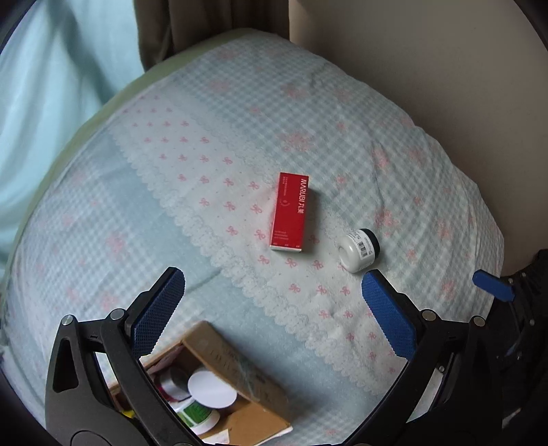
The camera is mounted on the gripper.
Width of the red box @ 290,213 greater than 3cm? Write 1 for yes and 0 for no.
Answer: 1
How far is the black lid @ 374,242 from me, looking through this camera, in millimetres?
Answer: Estimated at 260mm.
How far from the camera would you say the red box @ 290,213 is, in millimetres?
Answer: It's about 276mm away.
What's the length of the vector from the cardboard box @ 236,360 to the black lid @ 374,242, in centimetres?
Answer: Estimated: 24.4cm.
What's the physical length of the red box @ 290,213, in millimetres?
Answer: 106mm.
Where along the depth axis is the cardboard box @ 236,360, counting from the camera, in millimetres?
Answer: Roughly 223mm.
